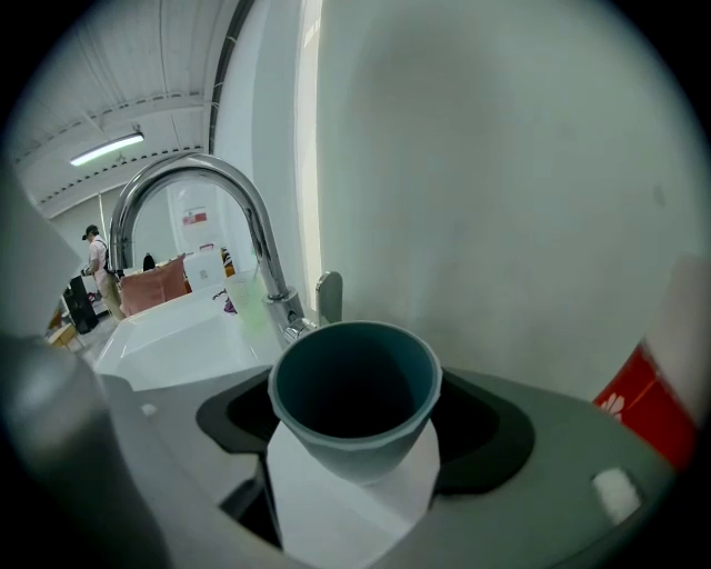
cup position in the image: (353,395)
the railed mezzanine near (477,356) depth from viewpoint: Not visible
